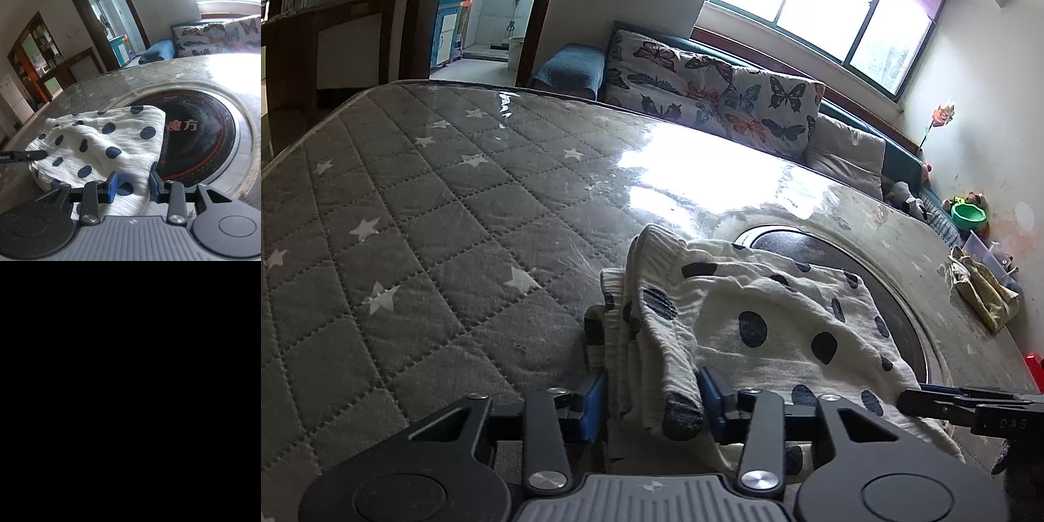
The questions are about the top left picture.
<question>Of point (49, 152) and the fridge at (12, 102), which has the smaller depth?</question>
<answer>Point (49, 152), it seems.</answer>
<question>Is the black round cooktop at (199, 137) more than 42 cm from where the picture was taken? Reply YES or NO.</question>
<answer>NO.</answer>
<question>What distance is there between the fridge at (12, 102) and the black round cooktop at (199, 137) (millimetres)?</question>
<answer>4222 mm or so.</answer>
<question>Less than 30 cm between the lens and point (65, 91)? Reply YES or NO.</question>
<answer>NO.</answer>
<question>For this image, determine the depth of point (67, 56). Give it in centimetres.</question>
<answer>It's about 235.1 cm away.</answer>
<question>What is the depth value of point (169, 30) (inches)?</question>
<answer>The depth is 59.2 in.</answer>
